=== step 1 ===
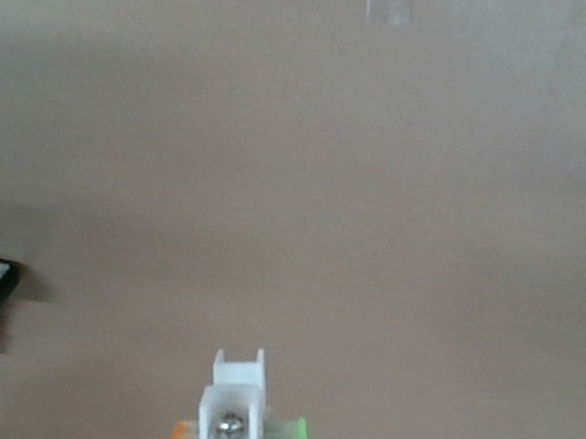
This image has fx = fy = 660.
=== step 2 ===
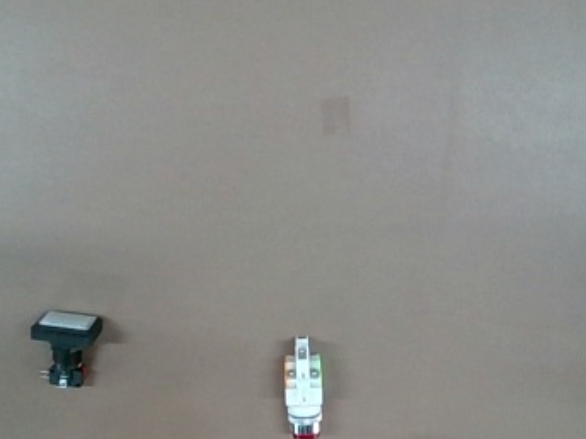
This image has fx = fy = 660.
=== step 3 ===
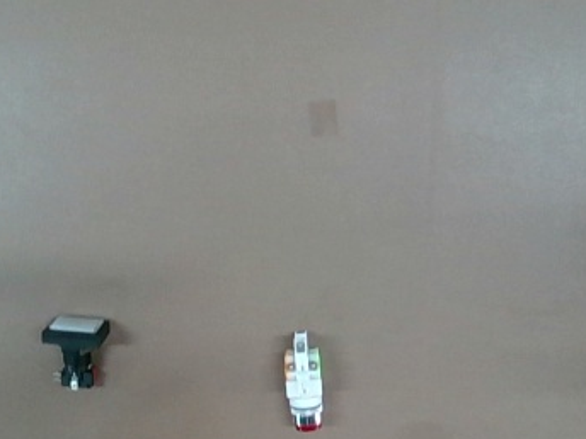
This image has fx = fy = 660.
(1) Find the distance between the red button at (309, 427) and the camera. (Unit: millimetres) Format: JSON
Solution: {"result_mm": 557}
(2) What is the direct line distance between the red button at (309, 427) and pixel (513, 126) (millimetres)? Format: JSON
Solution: {"result_mm": 310}
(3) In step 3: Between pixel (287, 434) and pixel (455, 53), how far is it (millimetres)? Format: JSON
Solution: {"result_mm": 362}
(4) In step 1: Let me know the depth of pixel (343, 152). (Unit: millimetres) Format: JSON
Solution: {"result_mm": 364}
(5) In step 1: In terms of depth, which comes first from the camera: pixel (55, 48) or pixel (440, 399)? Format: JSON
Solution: {"result": "pixel (55, 48)"}
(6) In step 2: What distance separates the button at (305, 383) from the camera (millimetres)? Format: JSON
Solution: {"result_mm": 527}
